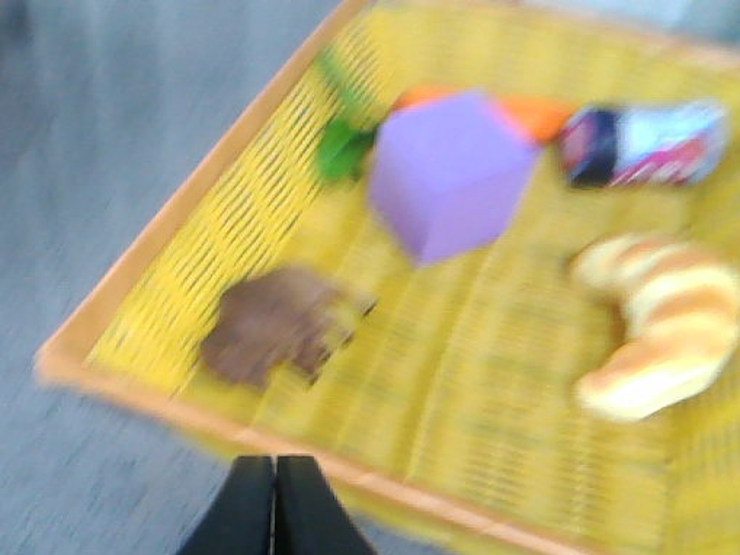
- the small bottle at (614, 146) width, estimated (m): 0.044
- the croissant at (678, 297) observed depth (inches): 12.9
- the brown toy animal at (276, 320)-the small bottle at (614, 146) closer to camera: brown toy animal
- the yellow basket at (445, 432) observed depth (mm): 325
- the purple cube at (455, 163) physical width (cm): 8.3
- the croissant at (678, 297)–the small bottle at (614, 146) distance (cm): 13.6
